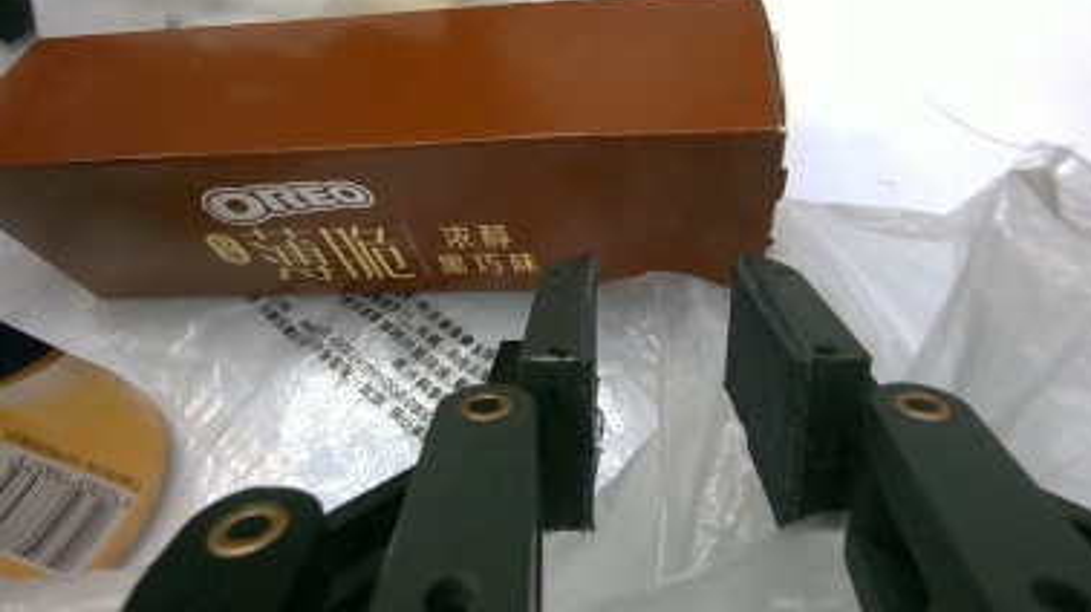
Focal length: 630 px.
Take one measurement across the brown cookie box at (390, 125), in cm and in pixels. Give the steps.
True span: about 6.7 cm
Edges: (386, 15), (397, 289)
Span in pixels = sqrt((397 - 386)^2 + (289 - 15)^2) = 274 px
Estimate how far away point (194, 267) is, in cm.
15.8
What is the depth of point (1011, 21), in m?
0.235
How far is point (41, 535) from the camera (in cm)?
11.7
